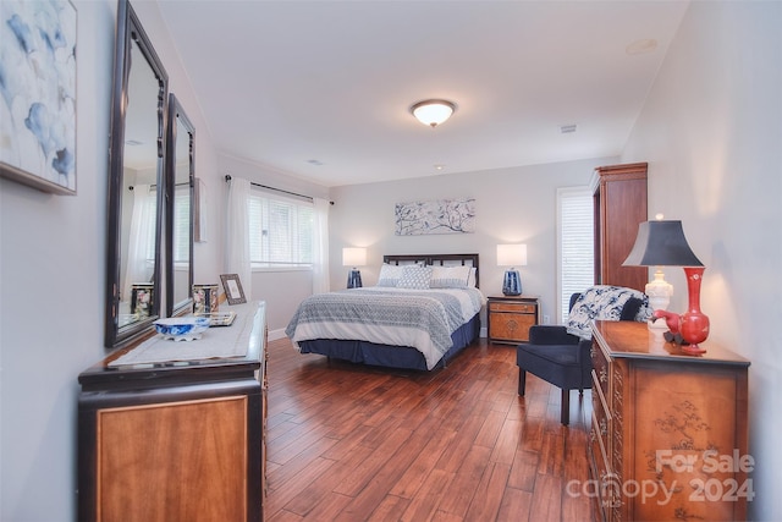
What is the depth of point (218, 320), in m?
1.880
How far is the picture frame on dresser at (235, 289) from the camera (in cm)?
290.6
